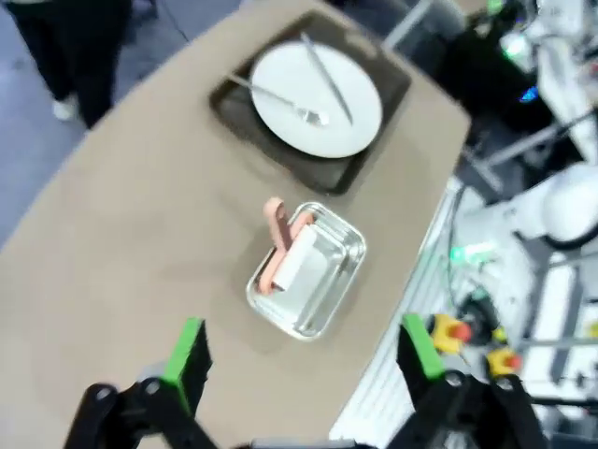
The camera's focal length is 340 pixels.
| farther-by the point at 394,322 vs the point at 185,254 | 10 inches |
| farther object (the point at 320,358 | the point at 444,406) | the point at 320,358 |
| d(the point at 444,406, the point at 185,254) | 18 inches |
| the point at 162,283 distance from viewpoint | 18 inches |
